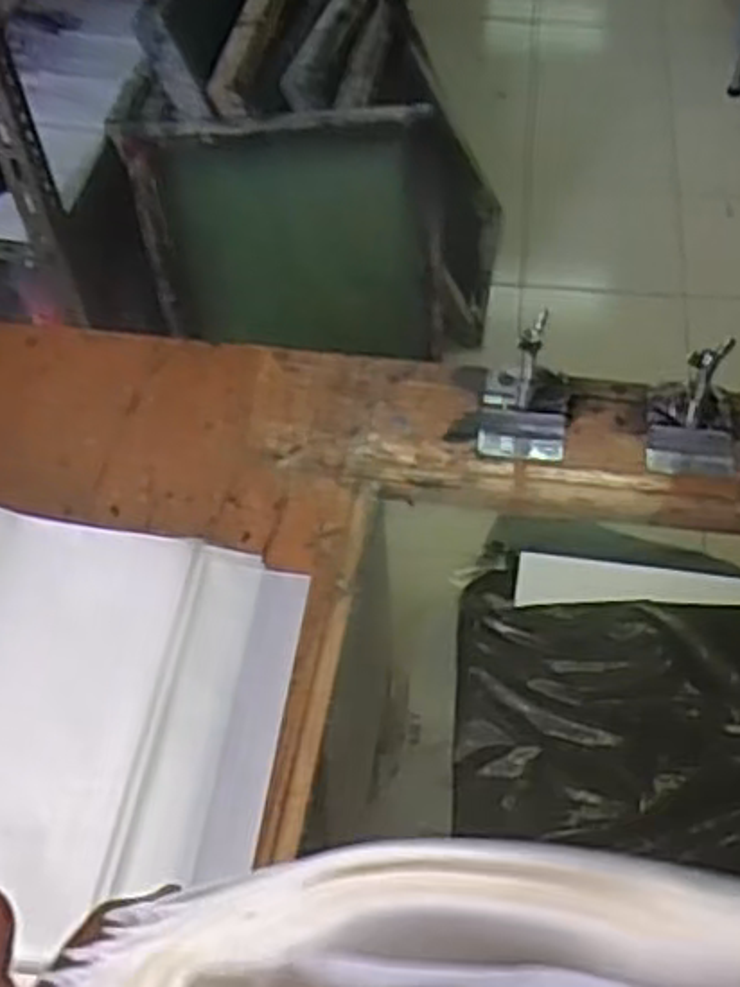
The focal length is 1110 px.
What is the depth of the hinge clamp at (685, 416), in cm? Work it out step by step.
Edges: (701, 348), (702, 476)
True size: about 8.9 cm
Apparent size = sqrt((702 - 701)^2 + (476 - 348)^2) = 128 px
Distance = focal length * true size / apparent size = 1110 * 8.9 / 128 = 77.2 cm
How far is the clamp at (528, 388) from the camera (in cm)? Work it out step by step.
Edges: (546, 308), (530, 462)
True size: about 10.8 cm
Apparent size = sqrt((546 - 530)^2 + (462 - 308)^2) = 155 px
Distance = focal length * true size / apparent size = 1110 * 10.8 / 155 = 77.3 cm
